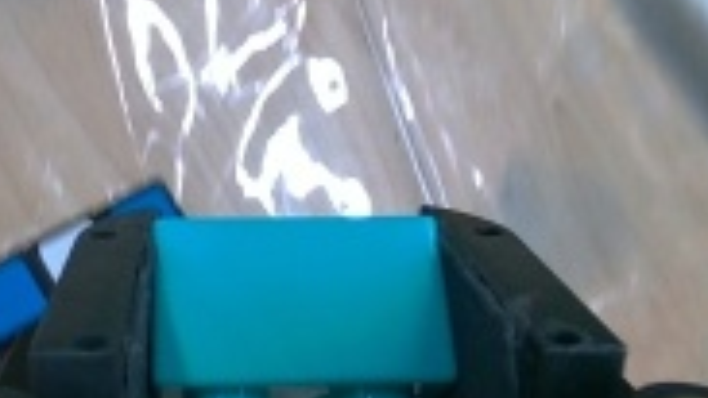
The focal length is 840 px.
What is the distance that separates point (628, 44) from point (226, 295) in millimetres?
294

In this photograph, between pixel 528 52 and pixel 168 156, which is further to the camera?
pixel 528 52

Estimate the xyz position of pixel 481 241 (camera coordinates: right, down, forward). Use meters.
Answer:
(0.013, 0.004, 0.091)

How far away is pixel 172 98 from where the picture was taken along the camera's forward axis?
270 mm

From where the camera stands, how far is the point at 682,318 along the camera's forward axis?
316 millimetres

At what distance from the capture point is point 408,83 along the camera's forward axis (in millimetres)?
305

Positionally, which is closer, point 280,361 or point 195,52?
point 280,361

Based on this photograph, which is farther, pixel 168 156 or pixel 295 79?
pixel 295 79

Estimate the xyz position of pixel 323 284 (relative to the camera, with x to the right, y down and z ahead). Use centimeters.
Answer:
(-0.3, 0.9, 8.7)

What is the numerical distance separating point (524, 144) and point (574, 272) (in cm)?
4.8

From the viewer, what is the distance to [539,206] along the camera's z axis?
309 mm

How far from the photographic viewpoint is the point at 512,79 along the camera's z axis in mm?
321

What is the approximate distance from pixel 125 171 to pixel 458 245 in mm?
187

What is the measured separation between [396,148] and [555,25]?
0.089 m

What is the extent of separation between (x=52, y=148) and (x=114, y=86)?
2.9 cm

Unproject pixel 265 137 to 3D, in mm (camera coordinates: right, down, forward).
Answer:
(-30, -20, 278)

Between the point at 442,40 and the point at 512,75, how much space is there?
0.029 metres

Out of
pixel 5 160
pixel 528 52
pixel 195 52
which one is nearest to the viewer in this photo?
pixel 5 160

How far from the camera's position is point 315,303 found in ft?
0.283

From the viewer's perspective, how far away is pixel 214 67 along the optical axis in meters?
0.279

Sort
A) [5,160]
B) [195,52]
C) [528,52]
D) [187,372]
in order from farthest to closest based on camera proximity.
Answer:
[528,52] > [195,52] > [5,160] > [187,372]

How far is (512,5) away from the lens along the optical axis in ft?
1.088

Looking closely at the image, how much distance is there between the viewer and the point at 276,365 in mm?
82
